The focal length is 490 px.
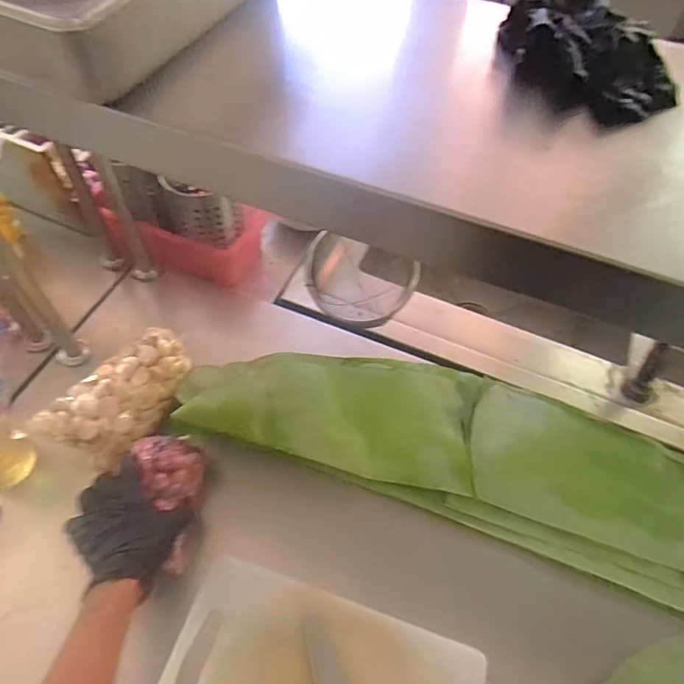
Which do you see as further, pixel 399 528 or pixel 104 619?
pixel 399 528

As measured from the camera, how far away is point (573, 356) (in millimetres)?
845

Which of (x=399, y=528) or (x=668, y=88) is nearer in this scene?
(x=668, y=88)

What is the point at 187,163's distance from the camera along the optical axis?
0.307m

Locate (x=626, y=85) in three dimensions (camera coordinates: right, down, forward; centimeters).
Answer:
(17.3, -15.7, 30.9)

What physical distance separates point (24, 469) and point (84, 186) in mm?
433

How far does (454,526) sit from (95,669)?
44.0 centimetres

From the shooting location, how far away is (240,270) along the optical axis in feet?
2.932

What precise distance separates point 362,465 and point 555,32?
0.522 m

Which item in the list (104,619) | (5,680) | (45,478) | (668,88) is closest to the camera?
(668,88)

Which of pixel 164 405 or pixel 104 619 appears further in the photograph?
pixel 164 405

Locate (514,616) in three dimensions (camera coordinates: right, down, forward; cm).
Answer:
(21.7, 34.8, 62.2)

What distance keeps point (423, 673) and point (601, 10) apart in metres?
0.639

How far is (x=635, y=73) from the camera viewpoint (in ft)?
1.014

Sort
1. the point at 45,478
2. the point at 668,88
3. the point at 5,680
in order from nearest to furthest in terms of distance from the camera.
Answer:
1. the point at 668,88
2. the point at 5,680
3. the point at 45,478

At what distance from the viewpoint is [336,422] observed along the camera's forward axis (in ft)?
2.315

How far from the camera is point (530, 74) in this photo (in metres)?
0.333

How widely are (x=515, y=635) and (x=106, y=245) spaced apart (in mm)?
860

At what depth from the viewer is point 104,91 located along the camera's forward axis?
294 millimetres

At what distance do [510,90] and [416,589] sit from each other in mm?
597

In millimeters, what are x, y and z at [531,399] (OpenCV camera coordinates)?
(286, 87, 750)

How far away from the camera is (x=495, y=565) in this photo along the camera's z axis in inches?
25.08

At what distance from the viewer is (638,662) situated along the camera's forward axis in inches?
22.76
